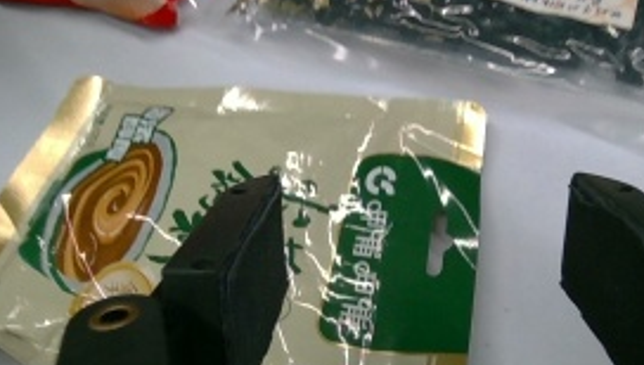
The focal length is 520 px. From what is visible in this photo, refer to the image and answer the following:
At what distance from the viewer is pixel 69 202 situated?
210 millimetres

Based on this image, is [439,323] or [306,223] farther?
[306,223]

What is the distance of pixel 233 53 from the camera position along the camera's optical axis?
0.833 feet

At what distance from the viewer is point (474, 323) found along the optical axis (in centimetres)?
16.2

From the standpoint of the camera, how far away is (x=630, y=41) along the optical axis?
199mm

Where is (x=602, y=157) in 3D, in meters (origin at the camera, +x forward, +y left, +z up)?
(0.189, -0.109, 0.010)

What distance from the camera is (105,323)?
0.070m

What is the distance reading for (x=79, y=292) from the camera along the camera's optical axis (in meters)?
0.188

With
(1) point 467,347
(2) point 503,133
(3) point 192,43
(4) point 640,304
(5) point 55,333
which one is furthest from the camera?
(3) point 192,43

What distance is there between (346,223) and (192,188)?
6.2 cm

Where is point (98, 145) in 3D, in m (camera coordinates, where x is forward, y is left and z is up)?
(0.228, 0.093, 0.016)

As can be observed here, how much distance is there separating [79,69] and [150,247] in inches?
4.77

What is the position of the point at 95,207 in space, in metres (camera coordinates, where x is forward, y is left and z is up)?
(0.205, 0.084, -0.009)

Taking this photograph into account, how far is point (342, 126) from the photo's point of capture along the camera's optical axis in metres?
0.212

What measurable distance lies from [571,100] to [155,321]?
18.4 centimetres

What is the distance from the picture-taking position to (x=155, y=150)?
0.217m

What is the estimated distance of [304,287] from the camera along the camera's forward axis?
0.173m

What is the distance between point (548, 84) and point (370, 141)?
0.247 ft

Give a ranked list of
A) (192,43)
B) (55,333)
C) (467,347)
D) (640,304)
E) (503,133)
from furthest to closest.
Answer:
(192,43) > (503,133) > (55,333) > (467,347) > (640,304)

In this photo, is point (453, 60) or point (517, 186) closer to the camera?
point (517, 186)

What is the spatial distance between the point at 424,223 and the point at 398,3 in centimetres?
10.8
